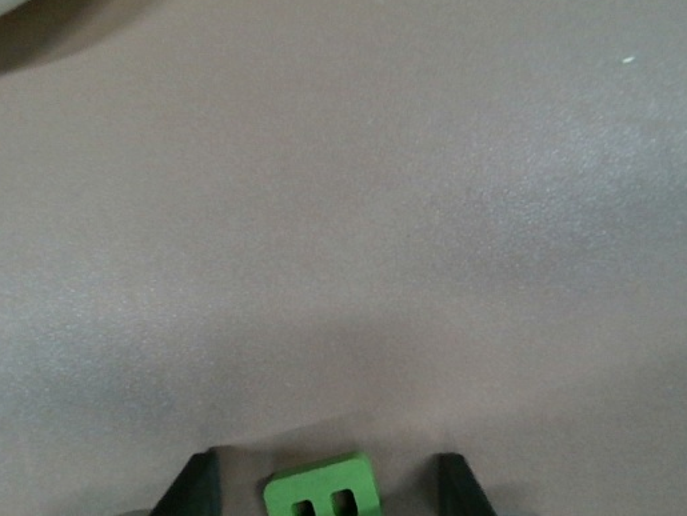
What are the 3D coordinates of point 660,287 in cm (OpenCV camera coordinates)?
(9.2, 0.8, 14.5)

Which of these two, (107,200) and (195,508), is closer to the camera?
(195,508)

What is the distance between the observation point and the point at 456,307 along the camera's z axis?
14.9 cm

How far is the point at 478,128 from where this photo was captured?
5.96 inches

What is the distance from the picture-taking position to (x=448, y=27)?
15.4 centimetres

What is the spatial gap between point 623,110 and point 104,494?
19.2cm

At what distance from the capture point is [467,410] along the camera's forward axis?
14.8 cm

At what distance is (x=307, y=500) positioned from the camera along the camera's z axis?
0.481 ft

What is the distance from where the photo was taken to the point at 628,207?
14.7cm

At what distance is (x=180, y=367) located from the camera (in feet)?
0.509

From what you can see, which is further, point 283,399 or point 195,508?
point 283,399

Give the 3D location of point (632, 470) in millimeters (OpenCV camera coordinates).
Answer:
(84, 62, 143)

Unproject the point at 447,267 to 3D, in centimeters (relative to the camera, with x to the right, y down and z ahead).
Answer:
(3.0, 0.3, 15.0)

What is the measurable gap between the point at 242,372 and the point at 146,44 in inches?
4.07

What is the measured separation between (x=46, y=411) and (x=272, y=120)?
0.112m

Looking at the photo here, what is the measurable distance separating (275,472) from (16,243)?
106mm

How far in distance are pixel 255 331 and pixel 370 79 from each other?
82 millimetres

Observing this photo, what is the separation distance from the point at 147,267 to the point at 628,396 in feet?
0.483

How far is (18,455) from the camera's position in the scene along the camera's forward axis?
0.158m

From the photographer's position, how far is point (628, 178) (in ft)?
0.483
